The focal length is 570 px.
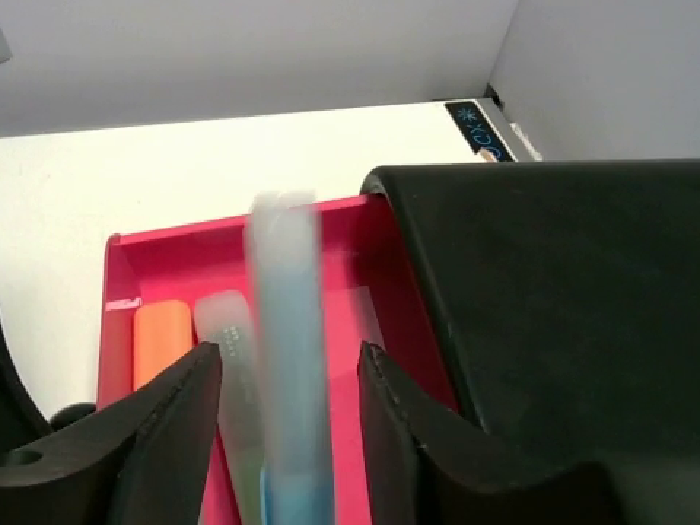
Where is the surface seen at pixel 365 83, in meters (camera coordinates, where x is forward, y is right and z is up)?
(0.603, 0.015, 0.184)

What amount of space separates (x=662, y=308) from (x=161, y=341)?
0.181 m

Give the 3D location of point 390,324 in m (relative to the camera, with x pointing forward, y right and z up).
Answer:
(0.234, 0.016, -0.025)

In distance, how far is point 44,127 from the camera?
0.521 metres

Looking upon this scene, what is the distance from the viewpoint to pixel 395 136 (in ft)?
1.773

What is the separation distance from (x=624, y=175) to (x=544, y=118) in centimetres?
33.9

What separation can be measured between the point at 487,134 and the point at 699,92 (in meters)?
0.190

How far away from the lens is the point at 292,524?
136 mm

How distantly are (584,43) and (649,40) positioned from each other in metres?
0.072

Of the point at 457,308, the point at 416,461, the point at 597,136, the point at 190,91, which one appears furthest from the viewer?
the point at 190,91

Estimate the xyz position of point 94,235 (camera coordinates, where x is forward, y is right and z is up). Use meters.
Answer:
(0.414, -0.190, 0.020)

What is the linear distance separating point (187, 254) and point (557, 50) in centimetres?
43.9

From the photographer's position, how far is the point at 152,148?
19.02 inches

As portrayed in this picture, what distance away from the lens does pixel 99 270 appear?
1.296 feet

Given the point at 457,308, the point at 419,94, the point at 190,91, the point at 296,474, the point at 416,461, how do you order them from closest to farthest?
the point at 416,461 → the point at 296,474 → the point at 457,308 → the point at 190,91 → the point at 419,94

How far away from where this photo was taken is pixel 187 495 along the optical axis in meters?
0.114

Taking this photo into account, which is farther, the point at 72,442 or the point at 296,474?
the point at 296,474

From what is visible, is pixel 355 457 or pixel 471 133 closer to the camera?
pixel 355 457

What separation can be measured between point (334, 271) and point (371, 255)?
0.060ft

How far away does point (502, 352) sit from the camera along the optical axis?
0.585 ft

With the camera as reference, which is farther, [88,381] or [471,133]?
[471,133]

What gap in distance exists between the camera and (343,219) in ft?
0.814

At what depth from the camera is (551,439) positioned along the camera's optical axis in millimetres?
162
